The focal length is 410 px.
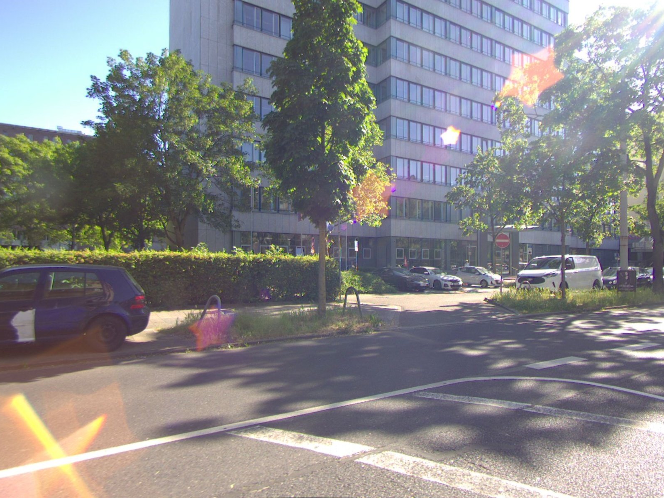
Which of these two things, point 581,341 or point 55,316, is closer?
point 55,316

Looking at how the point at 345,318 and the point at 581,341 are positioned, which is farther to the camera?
the point at 345,318

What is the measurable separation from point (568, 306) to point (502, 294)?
85.4 inches

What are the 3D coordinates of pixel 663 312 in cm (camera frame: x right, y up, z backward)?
(993, -184, -1277)

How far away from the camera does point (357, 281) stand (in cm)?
2338

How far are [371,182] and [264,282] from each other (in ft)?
34.9

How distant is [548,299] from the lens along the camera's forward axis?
14738 millimetres

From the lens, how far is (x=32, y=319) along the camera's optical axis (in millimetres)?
6205

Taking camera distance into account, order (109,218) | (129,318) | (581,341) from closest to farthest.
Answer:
(129,318) < (581,341) < (109,218)

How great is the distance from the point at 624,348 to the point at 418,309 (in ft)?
21.1

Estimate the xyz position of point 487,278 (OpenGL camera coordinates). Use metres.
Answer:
(11.27, -2.07, -30.44)

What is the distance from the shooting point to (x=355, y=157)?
34.6 ft

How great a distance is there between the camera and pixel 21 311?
20.2 ft

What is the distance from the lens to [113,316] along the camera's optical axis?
6936 mm

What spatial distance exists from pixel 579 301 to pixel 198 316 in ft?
44.3

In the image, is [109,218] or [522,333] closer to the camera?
[522,333]

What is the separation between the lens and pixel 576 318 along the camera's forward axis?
11199mm

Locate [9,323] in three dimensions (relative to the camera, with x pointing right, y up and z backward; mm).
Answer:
(-5004, -1114, -6089)

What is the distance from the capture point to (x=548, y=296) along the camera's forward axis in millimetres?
14925

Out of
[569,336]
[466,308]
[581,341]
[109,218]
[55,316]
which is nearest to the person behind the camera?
[55,316]

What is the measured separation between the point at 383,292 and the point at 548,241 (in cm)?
4188

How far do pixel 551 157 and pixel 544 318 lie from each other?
8799 mm

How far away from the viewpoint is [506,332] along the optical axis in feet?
28.7
